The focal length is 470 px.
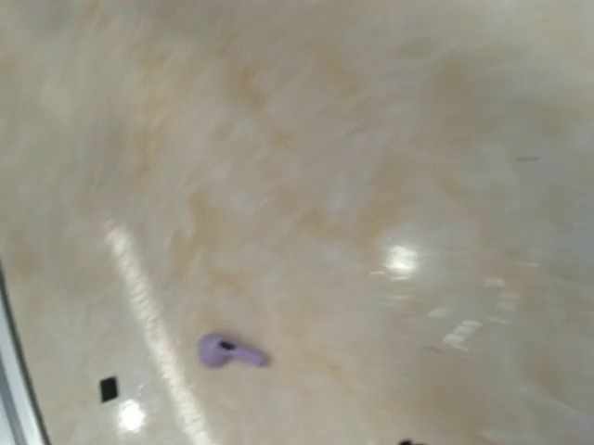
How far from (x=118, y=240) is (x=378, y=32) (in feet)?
0.651

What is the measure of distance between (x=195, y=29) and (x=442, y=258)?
0.214 metres

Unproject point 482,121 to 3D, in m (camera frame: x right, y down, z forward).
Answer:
(0.106, -0.056, 0.250)

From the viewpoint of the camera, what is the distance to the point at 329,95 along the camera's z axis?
10.54 inches

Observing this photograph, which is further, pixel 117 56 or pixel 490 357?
pixel 117 56

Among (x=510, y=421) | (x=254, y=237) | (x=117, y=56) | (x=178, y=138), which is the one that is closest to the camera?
(x=510, y=421)

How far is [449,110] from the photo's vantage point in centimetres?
25.5

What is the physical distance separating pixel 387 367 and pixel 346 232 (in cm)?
7.0

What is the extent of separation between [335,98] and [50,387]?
22.7 cm

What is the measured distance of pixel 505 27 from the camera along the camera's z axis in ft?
0.884

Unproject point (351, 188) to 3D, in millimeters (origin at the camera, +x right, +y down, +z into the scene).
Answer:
(31, -18, 247)

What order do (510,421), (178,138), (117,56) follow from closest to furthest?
(510,421) < (178,138) < (117,56)

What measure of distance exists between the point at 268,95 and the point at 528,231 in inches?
6.42

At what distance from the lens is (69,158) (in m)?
0.278

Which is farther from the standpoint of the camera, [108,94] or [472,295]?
[108,94]

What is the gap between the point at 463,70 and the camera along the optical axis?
26.2 cm

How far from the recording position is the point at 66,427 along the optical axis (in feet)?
0.738

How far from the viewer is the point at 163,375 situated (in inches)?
8.99

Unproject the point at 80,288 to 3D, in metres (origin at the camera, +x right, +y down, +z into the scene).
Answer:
(-0.118, 0.037, 0.249)

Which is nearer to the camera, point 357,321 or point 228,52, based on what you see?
point 357,321

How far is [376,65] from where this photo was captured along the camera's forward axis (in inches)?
10.66

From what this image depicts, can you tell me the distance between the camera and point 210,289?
240 millimetres

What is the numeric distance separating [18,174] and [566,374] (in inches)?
13.19
